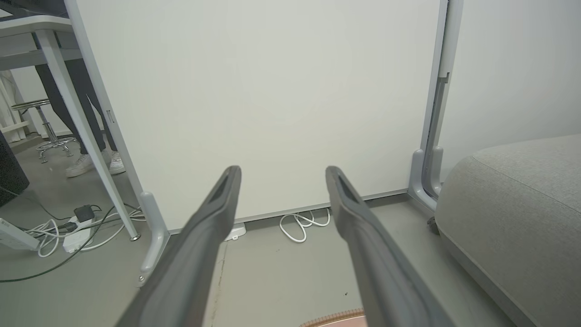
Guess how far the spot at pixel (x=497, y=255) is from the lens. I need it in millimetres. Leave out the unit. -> 442
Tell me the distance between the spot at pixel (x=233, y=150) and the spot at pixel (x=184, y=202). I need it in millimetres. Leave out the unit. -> 255
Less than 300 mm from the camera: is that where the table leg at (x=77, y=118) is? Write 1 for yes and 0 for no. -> 0
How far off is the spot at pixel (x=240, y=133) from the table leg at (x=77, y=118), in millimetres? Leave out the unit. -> 550
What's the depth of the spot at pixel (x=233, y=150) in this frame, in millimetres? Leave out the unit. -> 704
